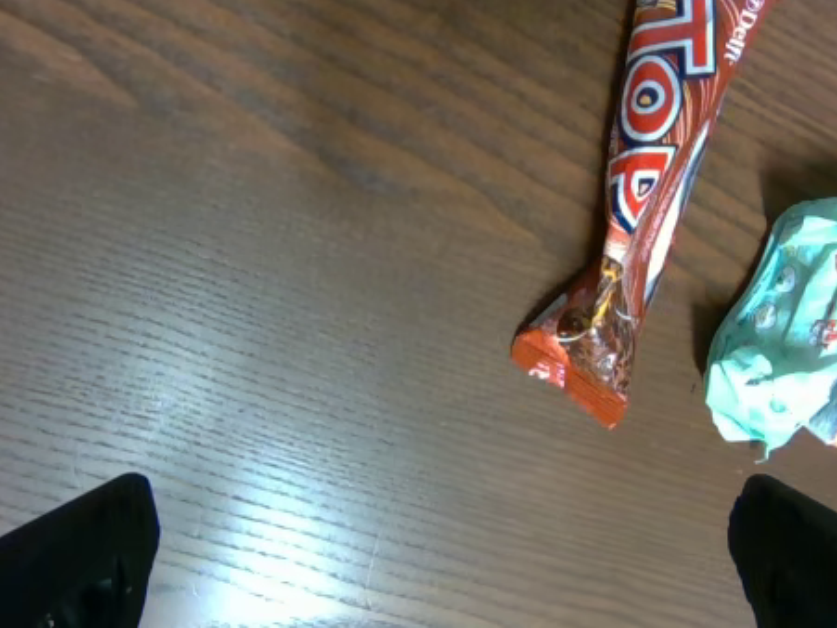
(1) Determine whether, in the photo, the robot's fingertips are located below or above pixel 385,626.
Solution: Above.
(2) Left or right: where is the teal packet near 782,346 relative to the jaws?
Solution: Right.
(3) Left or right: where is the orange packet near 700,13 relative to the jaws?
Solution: Right.
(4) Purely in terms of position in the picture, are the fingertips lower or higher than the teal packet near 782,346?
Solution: Lower.
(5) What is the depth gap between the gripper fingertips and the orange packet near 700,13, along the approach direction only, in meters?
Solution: 0.167m.
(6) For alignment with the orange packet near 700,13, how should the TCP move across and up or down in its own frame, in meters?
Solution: 0.093m to the right, 0.068m up.
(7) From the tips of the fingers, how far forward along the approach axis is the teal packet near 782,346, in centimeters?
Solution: 13.8cm.
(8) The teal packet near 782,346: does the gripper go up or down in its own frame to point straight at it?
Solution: Down.
